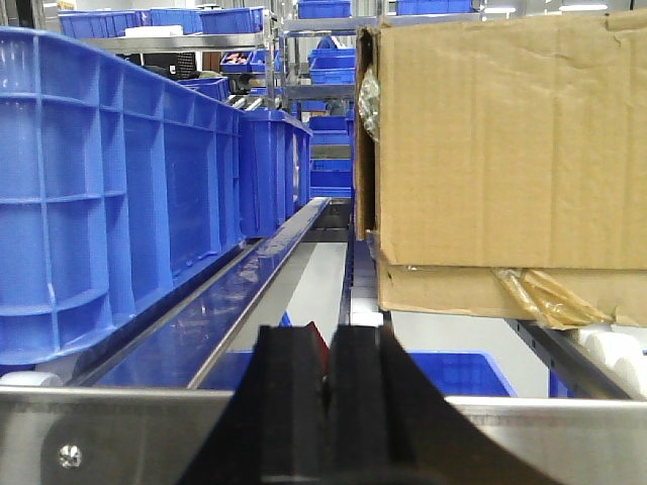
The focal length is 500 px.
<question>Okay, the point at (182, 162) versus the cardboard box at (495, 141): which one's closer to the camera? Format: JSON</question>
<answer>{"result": "cardboard box at (495, 141)"}</answer>
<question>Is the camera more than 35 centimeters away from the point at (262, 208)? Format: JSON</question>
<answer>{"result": true}</answer>
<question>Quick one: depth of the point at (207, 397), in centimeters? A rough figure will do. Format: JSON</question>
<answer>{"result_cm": 17}</answer>
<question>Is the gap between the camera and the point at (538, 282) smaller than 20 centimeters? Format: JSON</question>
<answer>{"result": false}</answer>
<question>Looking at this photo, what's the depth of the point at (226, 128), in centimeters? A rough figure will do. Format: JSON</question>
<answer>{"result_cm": 55}</answer>
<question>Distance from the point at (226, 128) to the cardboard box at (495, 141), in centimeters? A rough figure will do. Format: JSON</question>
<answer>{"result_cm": 32}</answer>
